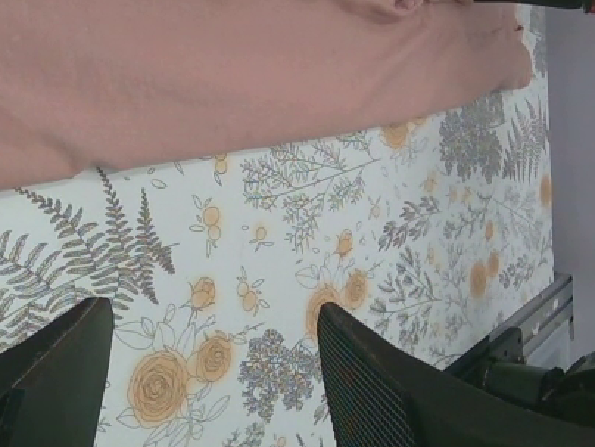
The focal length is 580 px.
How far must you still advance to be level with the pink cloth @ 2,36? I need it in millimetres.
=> 136 mm
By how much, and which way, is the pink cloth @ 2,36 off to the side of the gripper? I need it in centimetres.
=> left 8.8 cm
